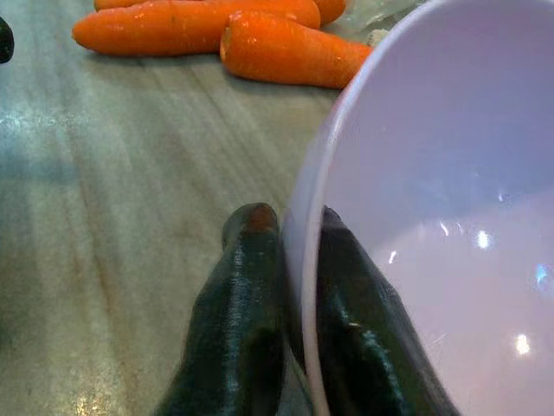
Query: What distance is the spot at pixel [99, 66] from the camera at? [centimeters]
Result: Approximately 22.0 centimeters.
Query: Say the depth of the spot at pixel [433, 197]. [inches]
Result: The spot at pixel [433, 197] sits about 5.1 inches away.
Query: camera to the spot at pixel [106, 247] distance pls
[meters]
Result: It's about 0.143 meters away.
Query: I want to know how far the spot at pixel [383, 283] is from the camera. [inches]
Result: I'd estimate 2.5 inches.
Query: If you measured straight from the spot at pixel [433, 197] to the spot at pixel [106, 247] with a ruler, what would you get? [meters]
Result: Roughly 0.129 meters.
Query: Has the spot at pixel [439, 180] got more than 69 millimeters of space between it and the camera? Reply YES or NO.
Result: YES
